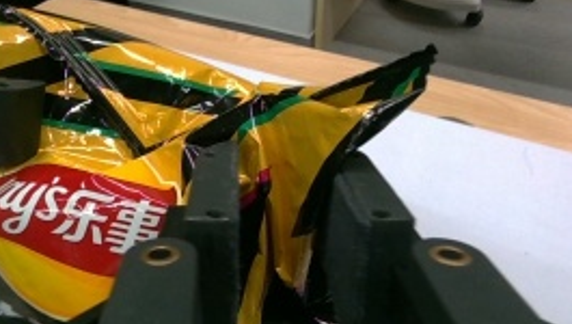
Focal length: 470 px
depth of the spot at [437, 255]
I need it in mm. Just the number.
72

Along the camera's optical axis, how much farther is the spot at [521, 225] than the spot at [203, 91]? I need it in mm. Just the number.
180

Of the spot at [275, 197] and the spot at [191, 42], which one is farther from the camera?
spot at [191, 42]

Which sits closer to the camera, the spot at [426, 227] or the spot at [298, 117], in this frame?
spot at [298, 117]

